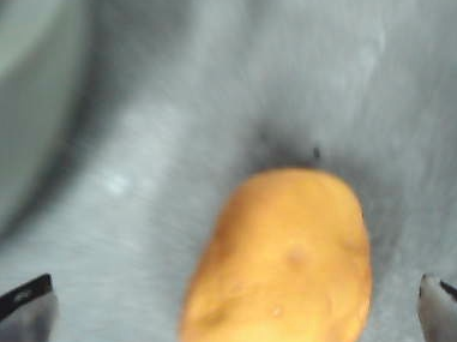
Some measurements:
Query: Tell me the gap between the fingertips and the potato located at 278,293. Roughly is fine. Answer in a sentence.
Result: Distance from the claw tips to the potato located at 278,293 is estimated at 4 centimeters.
